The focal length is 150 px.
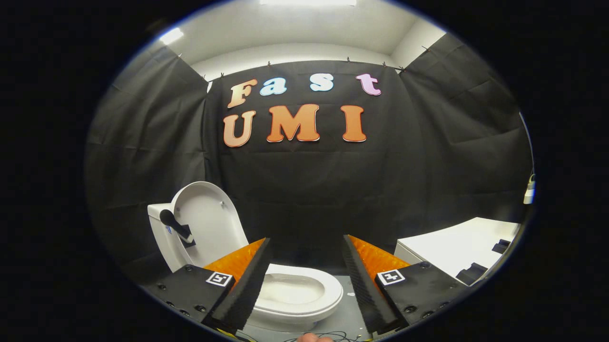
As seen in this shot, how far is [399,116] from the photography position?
3.334 feet

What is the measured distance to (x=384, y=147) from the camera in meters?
1.039

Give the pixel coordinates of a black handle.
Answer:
(176, 227)

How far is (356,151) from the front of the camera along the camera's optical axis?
108.4cm

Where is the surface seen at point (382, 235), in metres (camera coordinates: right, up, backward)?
(0.589, -0.564, -1.023)

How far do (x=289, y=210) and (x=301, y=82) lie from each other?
1311 millimetres

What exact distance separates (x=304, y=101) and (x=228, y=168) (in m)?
0.973

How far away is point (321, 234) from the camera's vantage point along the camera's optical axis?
3.710 ft

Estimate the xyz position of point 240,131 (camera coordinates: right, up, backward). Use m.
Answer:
(-0.631, 0.448, -1.276)

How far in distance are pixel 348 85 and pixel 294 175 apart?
1034 mm

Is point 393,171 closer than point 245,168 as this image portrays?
Yes

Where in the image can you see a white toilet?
(304, 299)

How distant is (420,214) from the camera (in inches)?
36.86

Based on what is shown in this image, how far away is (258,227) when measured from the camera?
4.059ft

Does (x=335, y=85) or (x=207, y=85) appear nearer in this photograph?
(x=335, y=85)

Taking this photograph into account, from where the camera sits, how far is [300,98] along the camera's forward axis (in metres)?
1.174

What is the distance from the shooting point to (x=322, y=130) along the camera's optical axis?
1.132 m

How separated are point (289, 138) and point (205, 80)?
1.642m

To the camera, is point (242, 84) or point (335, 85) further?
point (242, 84)
